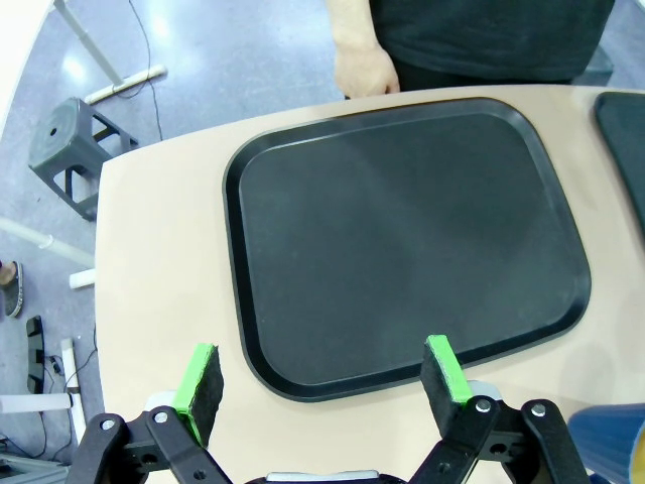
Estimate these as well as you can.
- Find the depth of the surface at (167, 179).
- About 37.8 centimetres
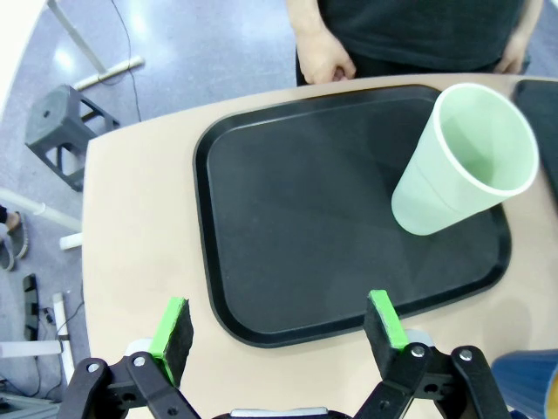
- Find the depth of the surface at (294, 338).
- About 29.2 centimetres
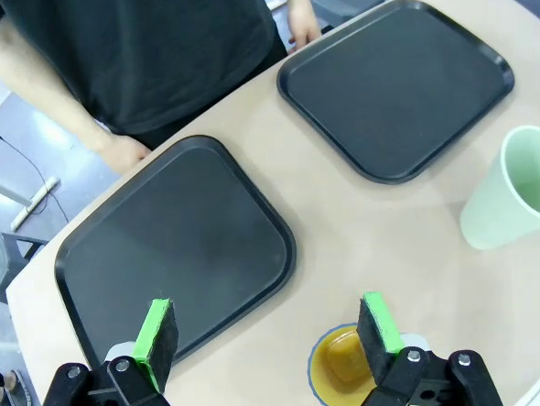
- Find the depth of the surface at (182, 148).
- About 48.2 centimetres
